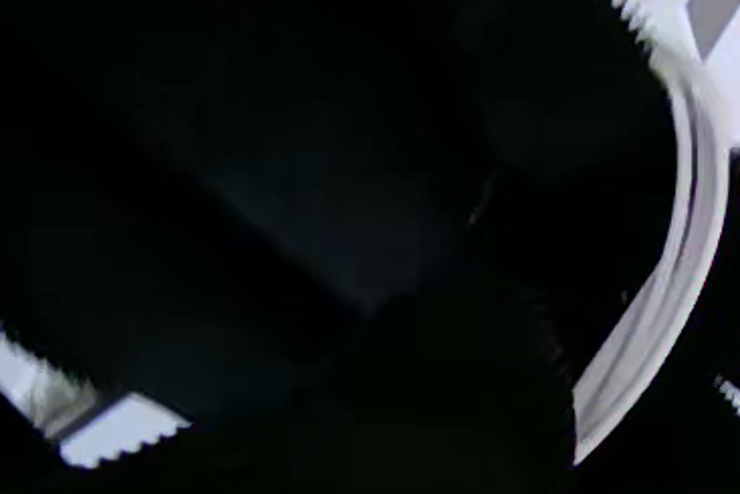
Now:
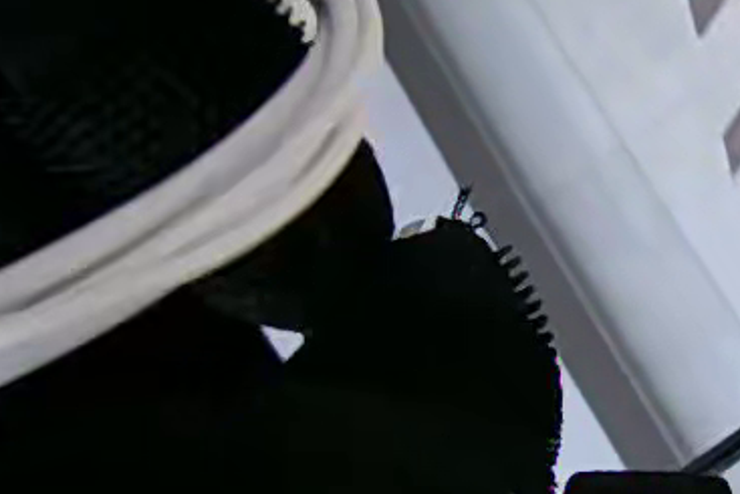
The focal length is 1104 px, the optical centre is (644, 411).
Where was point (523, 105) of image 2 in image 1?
hidden
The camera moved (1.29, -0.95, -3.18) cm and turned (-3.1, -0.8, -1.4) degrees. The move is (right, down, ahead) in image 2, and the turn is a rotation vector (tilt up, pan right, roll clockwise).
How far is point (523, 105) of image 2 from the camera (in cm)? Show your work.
Match in image 1: hidden, so can't triangulate
Estimated depth ≈ 60.7 cm
